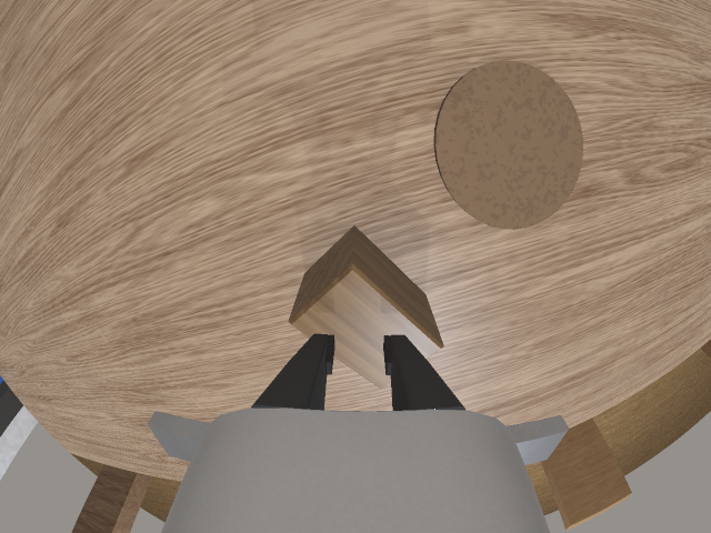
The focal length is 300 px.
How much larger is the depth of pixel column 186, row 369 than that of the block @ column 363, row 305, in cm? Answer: 8.8 cm more distance.
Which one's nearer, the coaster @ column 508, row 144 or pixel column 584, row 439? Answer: The coaster @ column 508, row 144 is the nearer one.
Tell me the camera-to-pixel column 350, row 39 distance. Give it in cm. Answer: About 11.3 cm.
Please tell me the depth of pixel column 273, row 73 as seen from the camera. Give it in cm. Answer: The camera is 12.0 cm from pixel column 273, row 73.
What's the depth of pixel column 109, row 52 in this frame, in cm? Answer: 10.4 cm, roughly.
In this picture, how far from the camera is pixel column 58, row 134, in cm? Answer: About 12.3 cm from the camera.
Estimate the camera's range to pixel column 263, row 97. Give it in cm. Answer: Its depth is about 12.5 cm.
